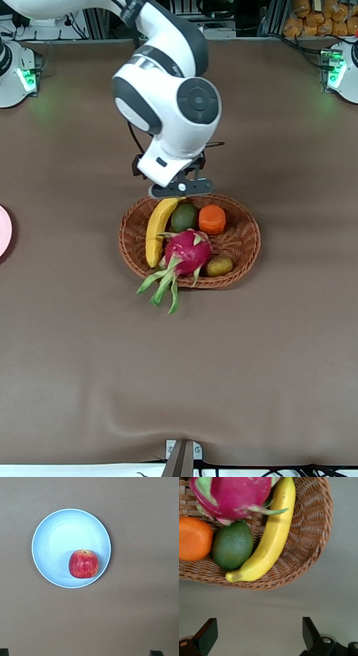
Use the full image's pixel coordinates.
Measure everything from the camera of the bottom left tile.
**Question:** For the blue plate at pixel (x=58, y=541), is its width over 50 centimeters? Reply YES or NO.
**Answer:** NO

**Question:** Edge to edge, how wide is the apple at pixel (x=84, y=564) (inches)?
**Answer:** 2.8

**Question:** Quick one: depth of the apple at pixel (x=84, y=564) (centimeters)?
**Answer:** 55.8

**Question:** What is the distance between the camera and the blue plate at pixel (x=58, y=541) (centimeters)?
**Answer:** 61.2

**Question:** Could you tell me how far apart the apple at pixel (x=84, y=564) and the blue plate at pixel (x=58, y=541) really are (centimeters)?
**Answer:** 10.7

